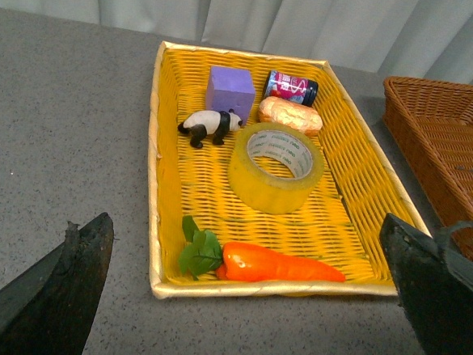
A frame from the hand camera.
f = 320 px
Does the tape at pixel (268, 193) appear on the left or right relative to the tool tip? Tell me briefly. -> My answer: right.
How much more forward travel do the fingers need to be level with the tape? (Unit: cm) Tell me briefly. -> The tape: 21.8 cm.
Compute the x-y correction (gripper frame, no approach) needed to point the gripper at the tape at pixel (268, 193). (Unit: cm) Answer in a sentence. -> Shift 5.2 cm right and 14.0 cm down.
